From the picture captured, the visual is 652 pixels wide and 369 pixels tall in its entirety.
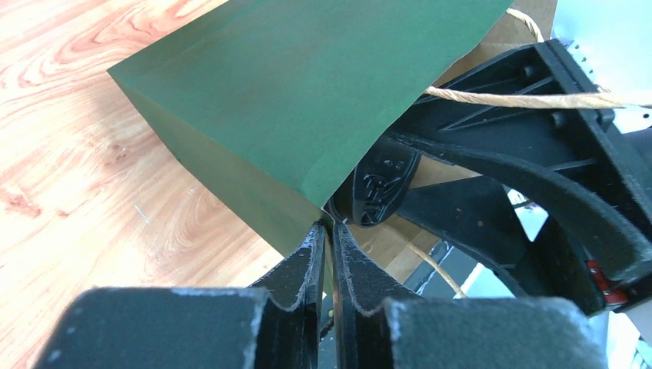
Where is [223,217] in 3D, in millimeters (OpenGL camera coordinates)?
(-122, -34, -371)

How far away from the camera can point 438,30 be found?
0.160 metres

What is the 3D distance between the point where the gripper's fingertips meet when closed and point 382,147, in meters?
0.058

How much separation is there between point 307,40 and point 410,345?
0.610ft

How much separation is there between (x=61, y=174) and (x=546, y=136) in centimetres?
39.2

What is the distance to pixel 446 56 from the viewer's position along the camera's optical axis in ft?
0.492

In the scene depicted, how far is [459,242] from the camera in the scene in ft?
0.665

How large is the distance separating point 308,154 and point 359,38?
76 mm

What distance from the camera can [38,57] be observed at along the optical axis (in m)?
0.314

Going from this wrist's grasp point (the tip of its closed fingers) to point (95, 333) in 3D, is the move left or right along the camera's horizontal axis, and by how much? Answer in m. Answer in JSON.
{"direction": "left", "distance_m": 0.021}

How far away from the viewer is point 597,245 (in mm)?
115

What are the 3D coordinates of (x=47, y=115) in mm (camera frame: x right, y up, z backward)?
(-272, 69, -314)

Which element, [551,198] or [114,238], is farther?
[114,238]

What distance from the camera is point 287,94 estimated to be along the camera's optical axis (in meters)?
0.165

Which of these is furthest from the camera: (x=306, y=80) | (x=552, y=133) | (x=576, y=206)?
(x=306, y=80)

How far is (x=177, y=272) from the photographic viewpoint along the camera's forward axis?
348mm

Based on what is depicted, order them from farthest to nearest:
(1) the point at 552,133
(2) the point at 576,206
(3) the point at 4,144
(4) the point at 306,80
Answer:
(3) the point at 4,144 → (4) the point at 306,80 → (1) the point at 552,133 → (2) the point at 576,206

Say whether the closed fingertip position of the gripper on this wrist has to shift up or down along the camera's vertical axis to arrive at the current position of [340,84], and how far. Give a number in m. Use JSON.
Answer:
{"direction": "up", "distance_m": 0.066}

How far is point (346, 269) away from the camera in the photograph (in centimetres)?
9.1

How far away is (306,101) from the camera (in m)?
0.158

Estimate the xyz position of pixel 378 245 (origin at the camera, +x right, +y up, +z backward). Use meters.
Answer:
(0.033, -0.041, -0.237)

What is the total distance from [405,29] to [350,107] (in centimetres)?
5.5

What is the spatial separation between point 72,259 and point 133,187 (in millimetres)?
85

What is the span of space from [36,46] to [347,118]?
1.154ft

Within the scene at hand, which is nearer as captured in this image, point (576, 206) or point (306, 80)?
point (576, 206)

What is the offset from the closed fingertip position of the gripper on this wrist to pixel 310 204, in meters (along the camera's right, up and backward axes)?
(-0.007, 0.011, 0.020)

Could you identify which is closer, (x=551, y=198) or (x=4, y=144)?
(x=551, y=198)
